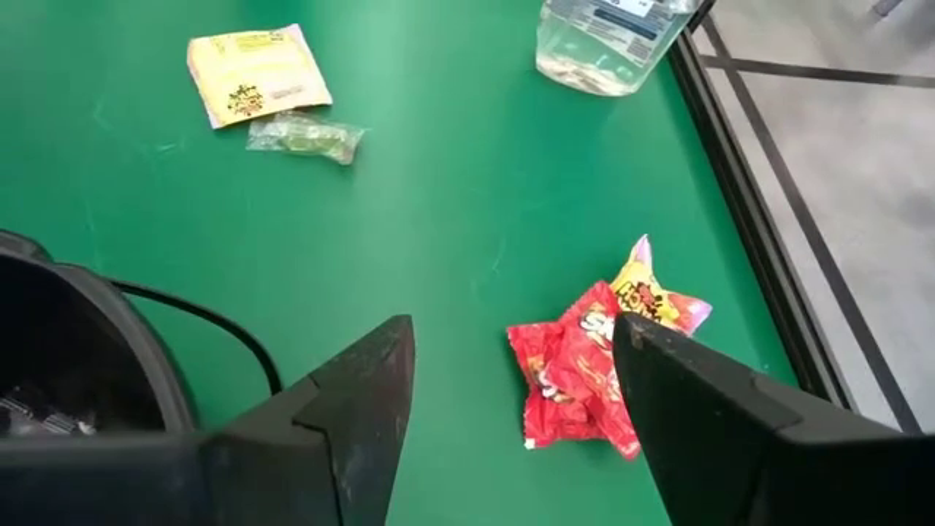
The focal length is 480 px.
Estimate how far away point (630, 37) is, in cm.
36.2
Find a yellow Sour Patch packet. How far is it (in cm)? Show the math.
Location: (252, 66)
Edge pixels: (197, 85), (313, 60)
Size in pixels = sqrt((313 - 197)^2 + (85 - 60)^2) = 119 px
True size: about 7.8 cm
Depth = focal length * true size / size in pixels = 480 * 7.8 / 119 = 31.5 cm
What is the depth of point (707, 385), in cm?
7.1
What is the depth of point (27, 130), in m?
0.276
